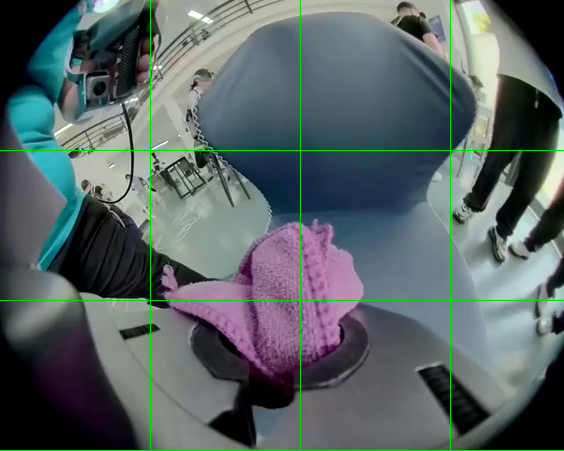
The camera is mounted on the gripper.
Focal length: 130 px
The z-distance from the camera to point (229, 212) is 1313mm.
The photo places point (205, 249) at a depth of 1025mm.
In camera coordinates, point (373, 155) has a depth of 187mm.
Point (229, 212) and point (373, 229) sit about 1318mm from each other.
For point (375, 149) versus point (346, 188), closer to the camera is point (375, 149).
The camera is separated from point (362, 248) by 204mm.
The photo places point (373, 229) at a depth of 219mm.
